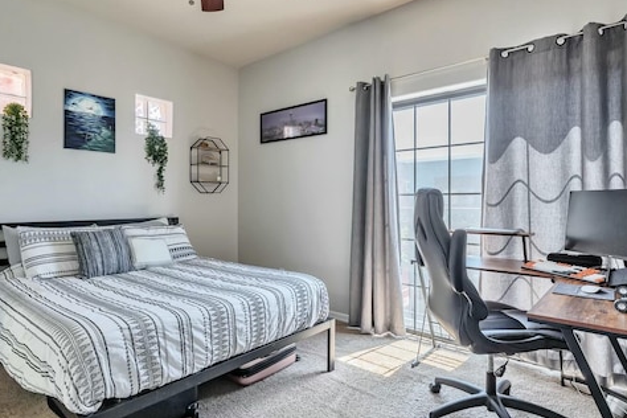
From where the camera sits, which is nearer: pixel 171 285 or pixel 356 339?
pixel 171 285

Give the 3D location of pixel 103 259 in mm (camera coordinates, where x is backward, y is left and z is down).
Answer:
(-2728, 1523, 369)

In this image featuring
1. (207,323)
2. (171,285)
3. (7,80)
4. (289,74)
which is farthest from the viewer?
(289,74)

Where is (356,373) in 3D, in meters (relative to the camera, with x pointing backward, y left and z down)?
(-2.54, -0.28, 1.10)

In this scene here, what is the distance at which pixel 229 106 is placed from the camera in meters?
4.55

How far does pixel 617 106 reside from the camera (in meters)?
2.24

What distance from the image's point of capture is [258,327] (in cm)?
211

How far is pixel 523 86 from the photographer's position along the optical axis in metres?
2.57

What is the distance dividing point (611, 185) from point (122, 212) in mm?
3807

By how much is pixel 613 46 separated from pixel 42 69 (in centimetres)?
407

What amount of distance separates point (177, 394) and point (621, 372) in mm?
2520

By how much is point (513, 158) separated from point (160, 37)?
343 centimetres

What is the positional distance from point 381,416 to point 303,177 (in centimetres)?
246

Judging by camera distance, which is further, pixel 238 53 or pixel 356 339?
pixel 238 53

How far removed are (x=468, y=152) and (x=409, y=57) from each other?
949 mm

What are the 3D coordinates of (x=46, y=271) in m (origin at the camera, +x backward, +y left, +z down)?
(-2.56, 1.82, 0.43)

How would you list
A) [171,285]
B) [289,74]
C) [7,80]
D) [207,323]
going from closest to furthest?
[207,323] → [171,285] → [7,80] → [289,74]

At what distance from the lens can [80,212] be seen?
3297 mm

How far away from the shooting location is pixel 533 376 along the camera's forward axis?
2.48 m

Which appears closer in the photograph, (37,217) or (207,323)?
(207,323)

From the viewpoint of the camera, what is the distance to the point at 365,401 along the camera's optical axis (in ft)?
7.16

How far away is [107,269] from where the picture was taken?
2726 mm

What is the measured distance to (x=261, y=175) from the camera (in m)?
4.37
